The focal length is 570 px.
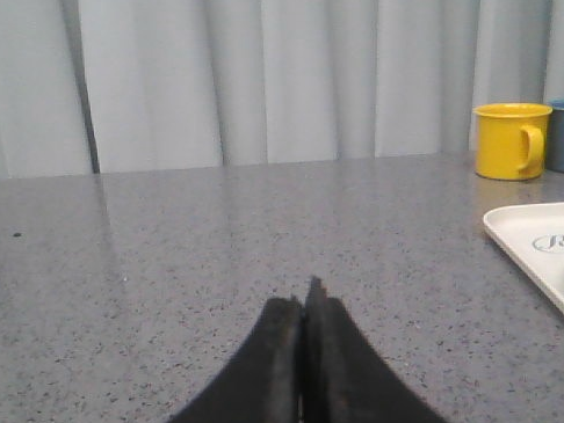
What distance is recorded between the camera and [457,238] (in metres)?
0.440

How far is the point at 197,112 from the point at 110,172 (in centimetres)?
13.4

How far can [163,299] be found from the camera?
1.233 ft

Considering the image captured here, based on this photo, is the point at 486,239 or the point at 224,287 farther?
the point at 486,239

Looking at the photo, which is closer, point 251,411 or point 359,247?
point 251,411

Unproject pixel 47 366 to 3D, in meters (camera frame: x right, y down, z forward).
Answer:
(-0.125, 0.083, 0.311)

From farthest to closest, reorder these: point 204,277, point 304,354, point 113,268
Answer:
point 113,268 → point 204,277 → point 304,354

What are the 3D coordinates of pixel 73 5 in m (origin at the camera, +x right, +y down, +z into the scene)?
(-0.240, -0.239, 0.673)

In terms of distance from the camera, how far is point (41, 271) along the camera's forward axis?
438mm

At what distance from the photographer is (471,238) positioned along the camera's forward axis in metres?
0.438

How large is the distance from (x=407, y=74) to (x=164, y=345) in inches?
19.25

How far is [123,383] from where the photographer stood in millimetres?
290

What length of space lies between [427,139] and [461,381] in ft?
1.596

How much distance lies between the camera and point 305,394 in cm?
10.2

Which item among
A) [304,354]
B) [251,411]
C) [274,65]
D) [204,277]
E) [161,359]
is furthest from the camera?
[274,65]

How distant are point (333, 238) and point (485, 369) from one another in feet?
0.651

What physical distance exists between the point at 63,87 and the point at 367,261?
461 mm

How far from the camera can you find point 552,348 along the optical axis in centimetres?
29.0

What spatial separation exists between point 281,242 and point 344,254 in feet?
0.189

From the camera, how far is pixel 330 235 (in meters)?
0.465

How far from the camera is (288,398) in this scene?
0.261ft

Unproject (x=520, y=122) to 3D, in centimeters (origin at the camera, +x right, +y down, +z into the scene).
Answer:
(23.5, -8.8, 55.3)

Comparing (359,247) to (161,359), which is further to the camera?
(359,247)
